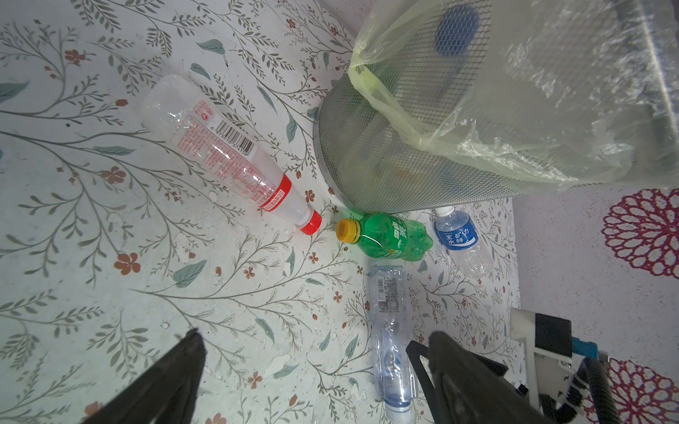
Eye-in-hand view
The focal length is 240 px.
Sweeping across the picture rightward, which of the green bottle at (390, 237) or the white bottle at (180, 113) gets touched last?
the green bottle
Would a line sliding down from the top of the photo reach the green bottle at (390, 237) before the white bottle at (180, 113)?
no
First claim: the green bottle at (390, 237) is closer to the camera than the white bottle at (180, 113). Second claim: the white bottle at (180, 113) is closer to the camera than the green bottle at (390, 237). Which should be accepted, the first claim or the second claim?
the second claim
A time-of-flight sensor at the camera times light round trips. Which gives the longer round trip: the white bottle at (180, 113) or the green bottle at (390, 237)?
the green bottle
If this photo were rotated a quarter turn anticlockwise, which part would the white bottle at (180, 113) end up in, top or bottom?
bottom
